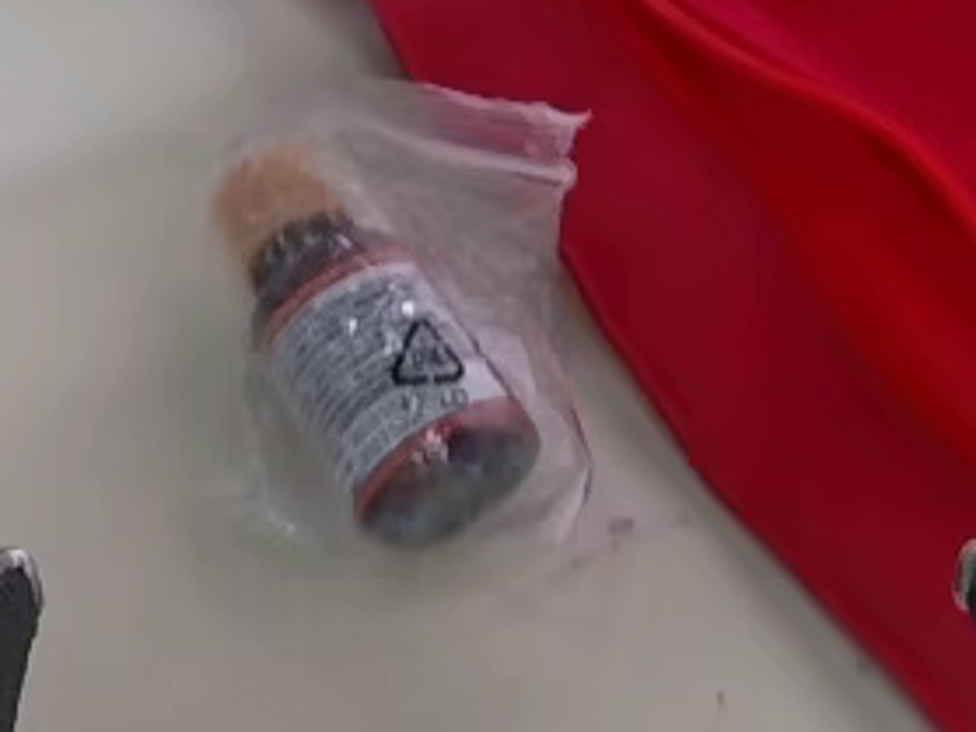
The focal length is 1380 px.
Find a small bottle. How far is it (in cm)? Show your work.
Position in the image: (365, 348)
Edges: (285, 393), (432, 286)
Size in pixels = √((432 - 285)² + (393 - 286)²) = 182 px
Real size ≈ 2.5 cm
Depth = focal length · real size / size in pixels = 1380 · 2.5 / 182 = 19.0 cm
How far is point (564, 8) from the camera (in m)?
0.229
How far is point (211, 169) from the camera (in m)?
0.222
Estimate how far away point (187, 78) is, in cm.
23.1
